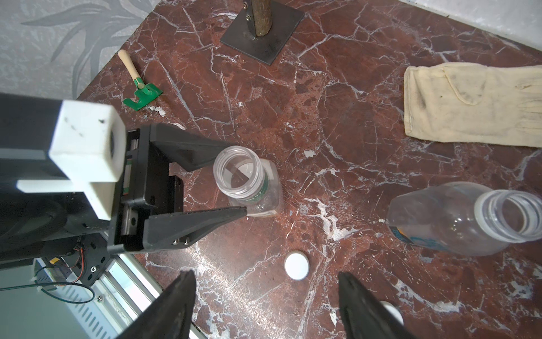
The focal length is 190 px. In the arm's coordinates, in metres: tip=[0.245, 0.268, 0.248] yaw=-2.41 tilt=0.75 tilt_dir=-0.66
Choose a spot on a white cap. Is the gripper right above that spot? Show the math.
White cap: at (296, 263)
Going straight down, the gripper lands at: (288, 244)
Error right in the picture: about 0.013 m
Error up in the picture: about -0.025 m
Picture right, in the arm's axes = (cos(yaw), sin(yaw)) = (cos(-2.41), sin(-2.41)) = (-0.744, -0.668)
Picture up, in the arm's axes = (-sin(yaw), cos(yaw)) = (0.668, -0.744)
Move = error right * picture right + error up * picture up = 0.013 * (-0.744, -0.668) + (-0.025) * (0.668, -0.744) = (-0.026, 0.010) m
Target = tip + move = (0.245, 0.268) + (-0.026, 0.010) = (0.219, 0.278) m
Length of the move = sqrt((-0.026)^2 + 0.010^2) = 0.028 m
Lined up (within 0.02 m)? 0.028 >= 0.02, so no
